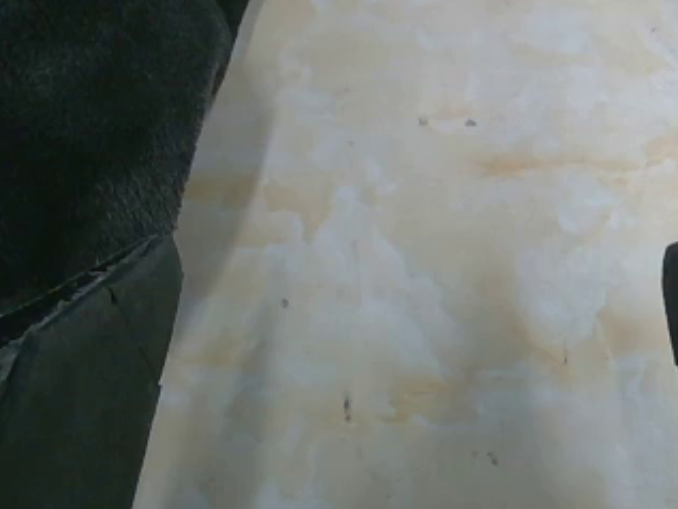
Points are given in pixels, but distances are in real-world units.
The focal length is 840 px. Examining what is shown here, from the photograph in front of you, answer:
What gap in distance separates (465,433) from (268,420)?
0.050 m

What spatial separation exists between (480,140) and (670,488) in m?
0.108

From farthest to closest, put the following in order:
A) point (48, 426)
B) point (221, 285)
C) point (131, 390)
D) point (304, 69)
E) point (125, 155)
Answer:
point (304, 69) > point (221, 285) > point (125, 155) > point (131, 390) > point (48, 426)

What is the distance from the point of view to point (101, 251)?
0.182 m

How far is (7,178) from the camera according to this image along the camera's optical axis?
158 mm

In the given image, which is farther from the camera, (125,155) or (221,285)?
(221,285)

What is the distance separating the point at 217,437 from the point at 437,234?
0.257ft

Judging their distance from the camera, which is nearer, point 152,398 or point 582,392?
point 152,398

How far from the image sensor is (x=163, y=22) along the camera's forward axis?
7.32 inches

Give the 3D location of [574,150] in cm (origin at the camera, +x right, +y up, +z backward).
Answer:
(6.9, 3.0, -23.7)

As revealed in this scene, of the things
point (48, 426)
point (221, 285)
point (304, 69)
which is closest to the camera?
point (48, 426)

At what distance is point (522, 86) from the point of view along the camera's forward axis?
0.251 metres

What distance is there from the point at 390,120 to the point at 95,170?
0.105 m

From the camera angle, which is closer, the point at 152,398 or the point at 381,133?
the point at 152,398

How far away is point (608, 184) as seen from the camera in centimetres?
23.1

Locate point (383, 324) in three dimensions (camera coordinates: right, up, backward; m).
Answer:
(0.012, -0.018, -0.225)

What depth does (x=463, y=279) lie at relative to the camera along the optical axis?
0.227 m

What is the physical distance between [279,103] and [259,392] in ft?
0.304

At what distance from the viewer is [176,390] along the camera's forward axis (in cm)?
22.8

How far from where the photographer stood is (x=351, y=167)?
24.9 cm

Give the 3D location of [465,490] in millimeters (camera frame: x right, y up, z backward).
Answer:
(30, -55, -203)

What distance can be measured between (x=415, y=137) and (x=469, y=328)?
0.206 ft

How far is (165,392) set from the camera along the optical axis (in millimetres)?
228
